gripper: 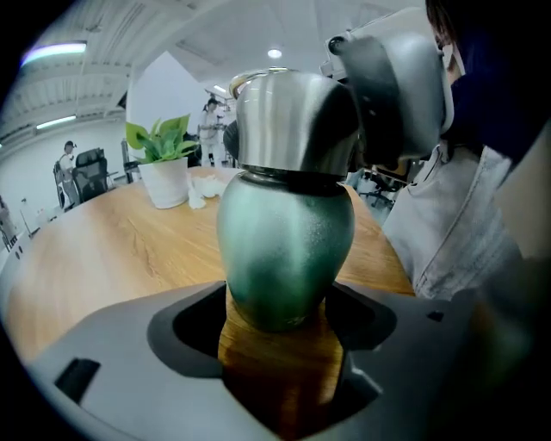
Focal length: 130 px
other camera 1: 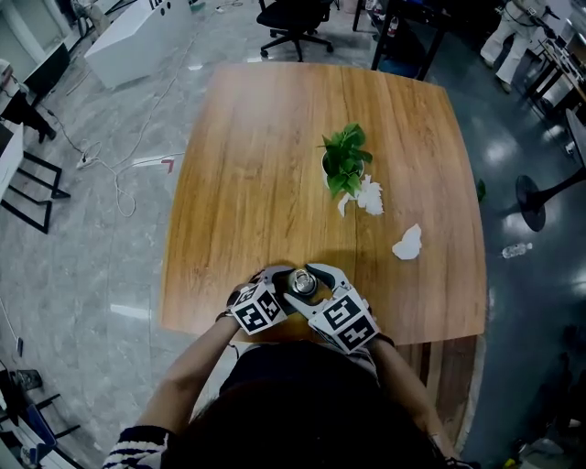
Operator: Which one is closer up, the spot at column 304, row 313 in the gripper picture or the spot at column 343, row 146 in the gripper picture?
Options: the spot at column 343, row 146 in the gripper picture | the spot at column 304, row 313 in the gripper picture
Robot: the spot at column 343, row 146 in the gripper picture
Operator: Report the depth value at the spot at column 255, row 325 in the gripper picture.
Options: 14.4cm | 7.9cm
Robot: 7.9cm
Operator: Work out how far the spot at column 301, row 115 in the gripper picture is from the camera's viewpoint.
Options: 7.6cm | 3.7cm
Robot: 3.7cm
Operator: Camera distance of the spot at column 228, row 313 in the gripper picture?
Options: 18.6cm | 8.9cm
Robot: 8.9cm
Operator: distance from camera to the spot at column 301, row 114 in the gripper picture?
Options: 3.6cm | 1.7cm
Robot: 3.6cm
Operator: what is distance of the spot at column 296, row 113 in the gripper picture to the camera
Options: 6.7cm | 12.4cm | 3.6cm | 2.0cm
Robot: 3.6cm
